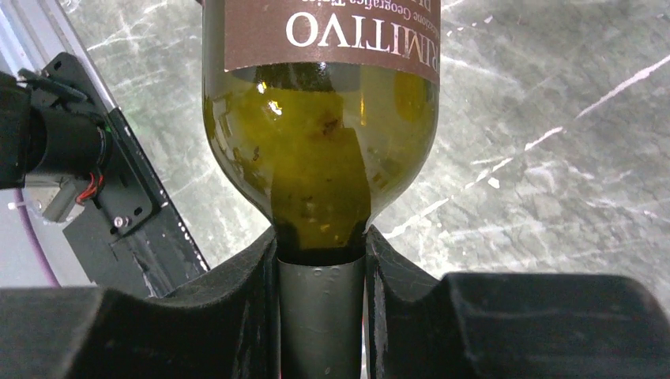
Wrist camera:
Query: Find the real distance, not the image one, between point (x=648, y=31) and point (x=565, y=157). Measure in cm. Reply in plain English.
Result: The distance from point (x=648, y=31) to point (x=565, y=157) is 10.4 cm.
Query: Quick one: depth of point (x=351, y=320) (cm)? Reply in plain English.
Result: From the viewpoint of this photo, point (x=351, y=320) is 10.6 cm away.
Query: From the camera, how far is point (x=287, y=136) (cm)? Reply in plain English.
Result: The depth of point (x=287, y=136) is 8.5 cm.
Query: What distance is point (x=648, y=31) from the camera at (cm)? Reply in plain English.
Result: Point (x=648, y=31) lies at roughly 24.5 cm from the camera.
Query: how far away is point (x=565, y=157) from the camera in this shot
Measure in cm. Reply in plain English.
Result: Along the camera's viewing axis, point (x=565, y=157) is 25.7 cm out.
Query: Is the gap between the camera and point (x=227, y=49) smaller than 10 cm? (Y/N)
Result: Y
